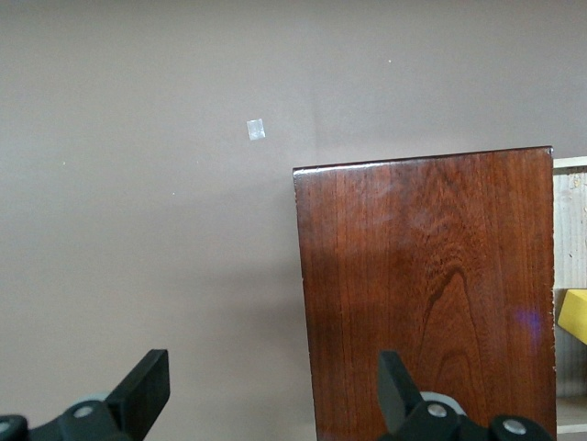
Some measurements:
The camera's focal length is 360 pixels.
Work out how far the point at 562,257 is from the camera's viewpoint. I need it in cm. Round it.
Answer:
44 cm or so.
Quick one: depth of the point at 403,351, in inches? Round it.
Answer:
That's 15 in.
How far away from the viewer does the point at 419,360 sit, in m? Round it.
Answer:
Approximately 0.37 m.
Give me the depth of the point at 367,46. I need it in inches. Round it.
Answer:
The depth is 21 in.
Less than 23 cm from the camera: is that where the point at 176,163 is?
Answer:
no
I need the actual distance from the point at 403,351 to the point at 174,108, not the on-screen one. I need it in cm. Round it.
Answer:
Just about 47 cm.
